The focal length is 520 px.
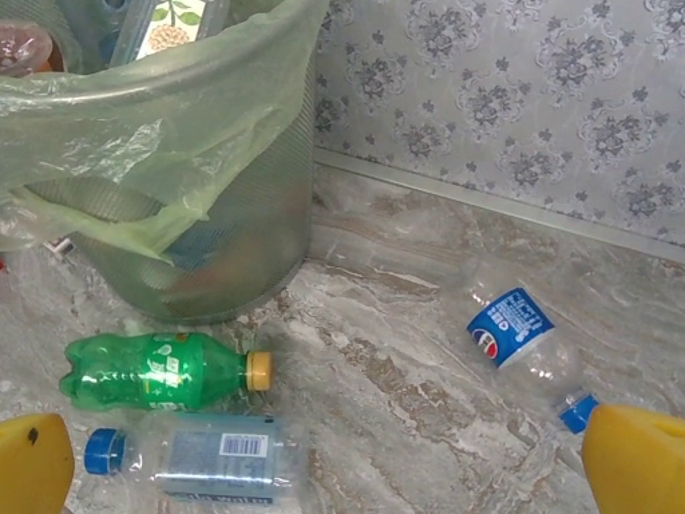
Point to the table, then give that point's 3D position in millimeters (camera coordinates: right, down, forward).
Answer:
(402, 371), at (51, 98, 456)

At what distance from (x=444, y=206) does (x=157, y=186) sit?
0.360m

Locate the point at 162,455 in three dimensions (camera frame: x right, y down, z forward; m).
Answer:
(-0.125, 0.138, 0.362)

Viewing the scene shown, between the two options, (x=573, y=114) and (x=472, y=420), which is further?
(x=573, y=114)

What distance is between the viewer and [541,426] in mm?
432

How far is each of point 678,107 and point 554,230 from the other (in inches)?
6.15

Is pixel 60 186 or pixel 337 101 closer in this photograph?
pixel 60 186

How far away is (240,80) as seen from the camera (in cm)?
25.2

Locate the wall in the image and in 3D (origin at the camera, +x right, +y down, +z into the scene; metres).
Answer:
(535, 76), at (0.171, -0.160, 0.461)

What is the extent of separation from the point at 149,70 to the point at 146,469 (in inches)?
12.46

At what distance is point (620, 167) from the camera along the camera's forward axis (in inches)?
19.92

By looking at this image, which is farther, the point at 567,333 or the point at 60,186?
the point at 567,333

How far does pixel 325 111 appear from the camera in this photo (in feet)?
1.900

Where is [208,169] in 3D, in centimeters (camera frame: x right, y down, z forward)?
(-7.2, -4.7, 27.4)

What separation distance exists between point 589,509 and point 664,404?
11.4 cm

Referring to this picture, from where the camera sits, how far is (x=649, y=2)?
384 mm

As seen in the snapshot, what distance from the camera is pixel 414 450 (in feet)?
1.378

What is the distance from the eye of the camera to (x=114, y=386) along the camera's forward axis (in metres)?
0.393

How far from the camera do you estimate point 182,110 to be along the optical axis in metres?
0.242
